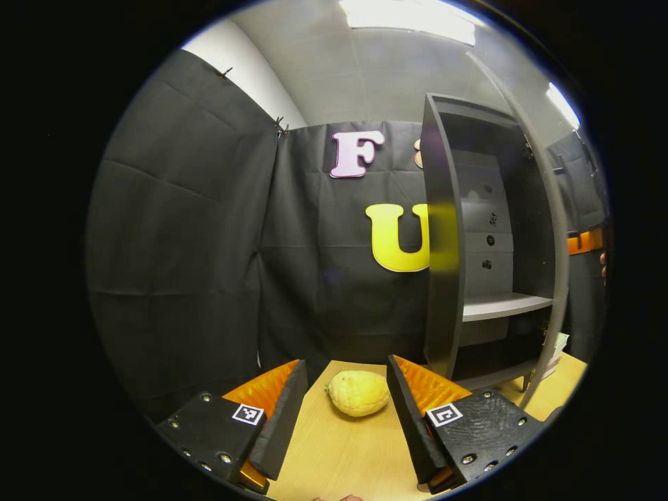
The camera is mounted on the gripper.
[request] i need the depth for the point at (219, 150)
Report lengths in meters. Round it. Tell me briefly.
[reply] The point at (219, 150) sits 0.77 m from the camera.
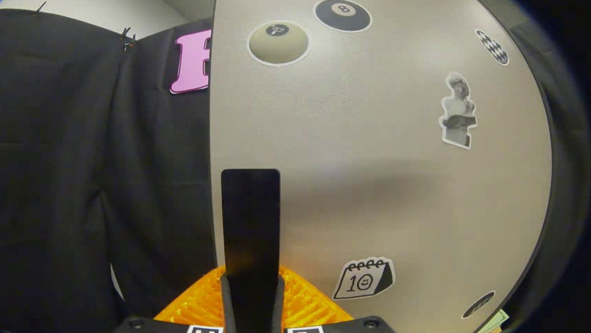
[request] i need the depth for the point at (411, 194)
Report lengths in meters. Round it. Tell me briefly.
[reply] The point at (411, 194) sits 0.13 m from the camera.
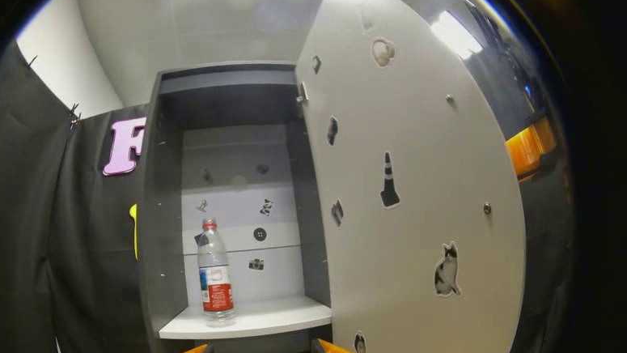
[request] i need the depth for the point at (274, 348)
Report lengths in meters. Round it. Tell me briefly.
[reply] The point at (274, 348) sits 0.63 m from the camera.
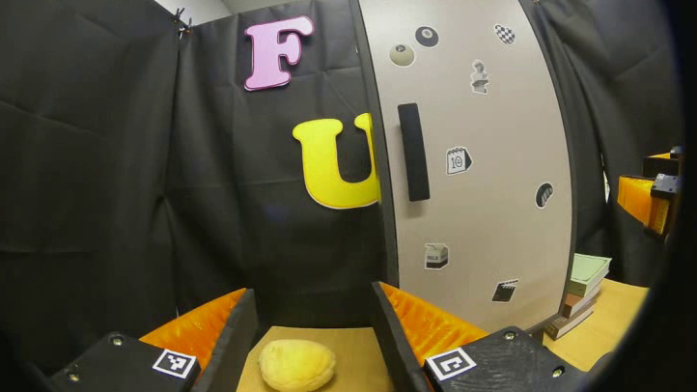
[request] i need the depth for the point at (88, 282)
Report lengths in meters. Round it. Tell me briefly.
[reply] The point at (88, 282) sits 0.57 m from the camera.
